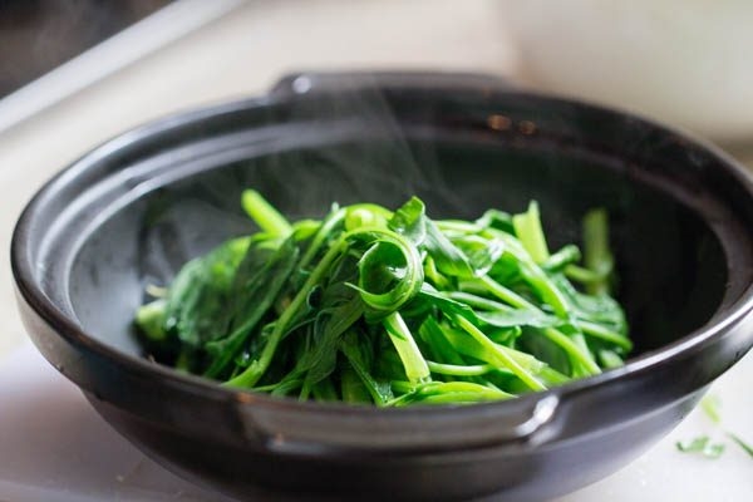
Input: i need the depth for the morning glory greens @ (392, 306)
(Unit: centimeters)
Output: roughly 48.5 cm
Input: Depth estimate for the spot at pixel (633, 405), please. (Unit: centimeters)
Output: roughly 43.4 cm
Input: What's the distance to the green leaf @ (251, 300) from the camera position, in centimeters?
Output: roughly 55.0 cm
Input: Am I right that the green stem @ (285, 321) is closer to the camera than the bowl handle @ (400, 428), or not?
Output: no
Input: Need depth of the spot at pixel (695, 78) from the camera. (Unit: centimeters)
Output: roughly 70.6 cm
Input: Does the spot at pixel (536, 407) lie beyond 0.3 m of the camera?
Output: yes
